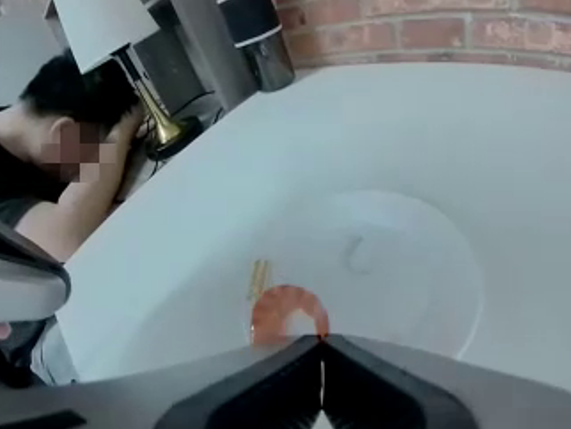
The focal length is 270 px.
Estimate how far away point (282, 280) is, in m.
0.17
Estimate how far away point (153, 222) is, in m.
0.28
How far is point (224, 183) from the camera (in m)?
0.29
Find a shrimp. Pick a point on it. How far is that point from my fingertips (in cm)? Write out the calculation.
Where the fingertips would meet: at (304, 330), depth ≈ 10.7 cm
Shrimp: at (281, 302), depth ≈ 12.0 cm
Ahead = object depth − fingertip depth = 12.0 − 10.7 = 1.3 cm
Right of the fingertips ≈ -1.2 cm
Down from the fingertips ≈ -0.7 cm
Total distance = √(ahead² + right² + down²) = √(1.3² + (-1.2)² + (-0.7)²) = 1.9 cm
